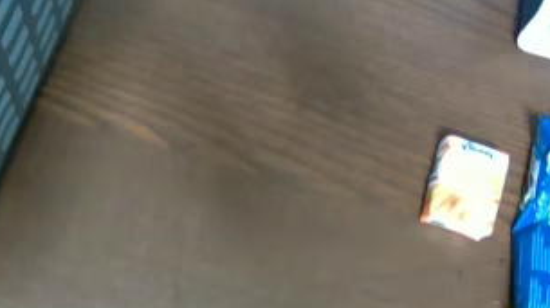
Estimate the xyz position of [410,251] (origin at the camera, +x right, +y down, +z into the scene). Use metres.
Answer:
(0.110, 0.080, 0.481)

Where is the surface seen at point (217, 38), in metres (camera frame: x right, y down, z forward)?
(-0.051, -0.100, 0.516)

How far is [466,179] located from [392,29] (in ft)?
0.513

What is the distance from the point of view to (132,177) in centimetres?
46.4

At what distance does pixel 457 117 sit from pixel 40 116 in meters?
0.355

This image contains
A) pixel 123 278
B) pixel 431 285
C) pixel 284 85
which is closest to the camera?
pixel 123 278

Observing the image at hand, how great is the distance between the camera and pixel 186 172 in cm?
47.3

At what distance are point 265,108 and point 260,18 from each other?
0.086 meters

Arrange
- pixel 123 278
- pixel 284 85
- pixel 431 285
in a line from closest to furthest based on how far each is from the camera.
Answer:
1. pixel 123 278
2. pixel 431 285
3. pixel 284 85

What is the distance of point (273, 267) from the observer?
459mm

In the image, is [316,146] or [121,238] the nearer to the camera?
[121,238]

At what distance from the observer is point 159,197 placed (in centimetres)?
46.3

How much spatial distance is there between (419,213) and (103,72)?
288 millimetres

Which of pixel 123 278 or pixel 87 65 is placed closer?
pixel 123 278

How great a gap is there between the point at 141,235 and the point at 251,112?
138 millimetres

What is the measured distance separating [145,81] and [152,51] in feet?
0.096

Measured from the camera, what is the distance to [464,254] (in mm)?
487

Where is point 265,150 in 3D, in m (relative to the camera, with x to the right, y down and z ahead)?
(-0.008, -0.003, 0.490)

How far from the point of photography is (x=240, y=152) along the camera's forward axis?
0.485 metres

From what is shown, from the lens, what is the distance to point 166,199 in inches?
18.24

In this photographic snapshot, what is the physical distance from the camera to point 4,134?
15.41 inches

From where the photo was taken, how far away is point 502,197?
0.510m

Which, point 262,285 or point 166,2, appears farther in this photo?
point 166,2
